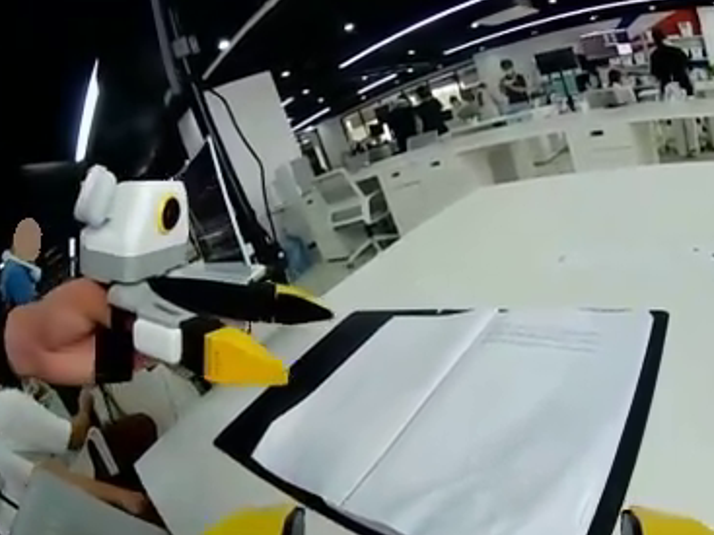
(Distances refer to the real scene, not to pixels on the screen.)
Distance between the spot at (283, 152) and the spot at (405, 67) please About 96.7 inches
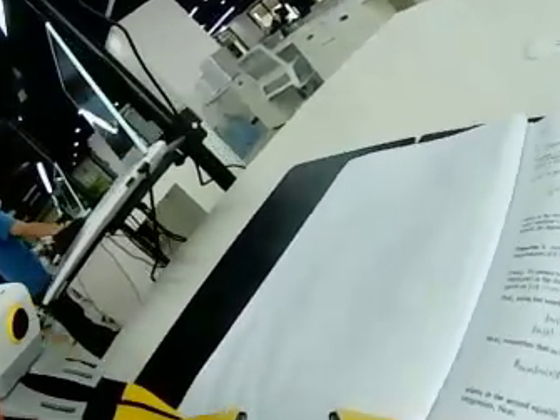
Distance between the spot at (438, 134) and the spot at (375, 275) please About 5.8 inches
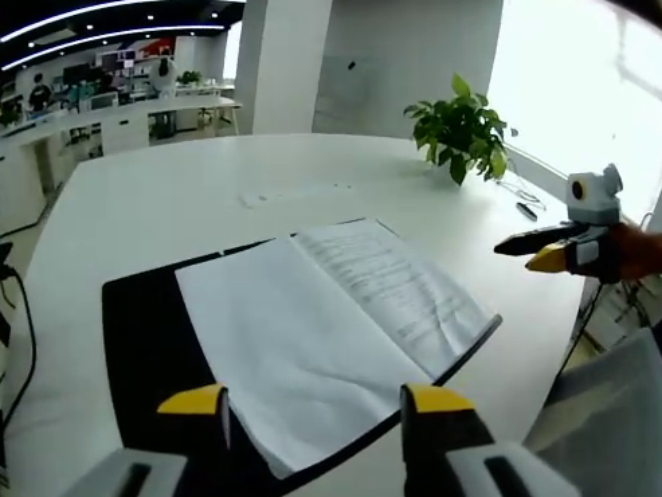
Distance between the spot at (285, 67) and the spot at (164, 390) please About 117.0 inches
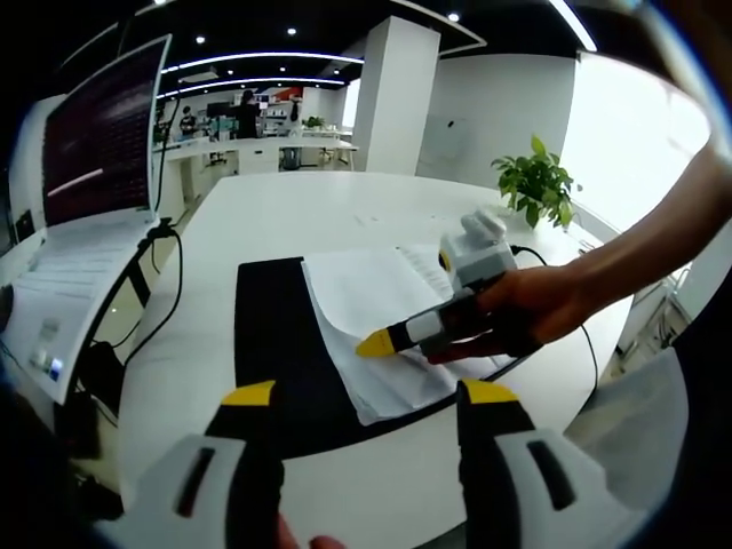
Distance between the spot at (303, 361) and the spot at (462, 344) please About 6.8 inches
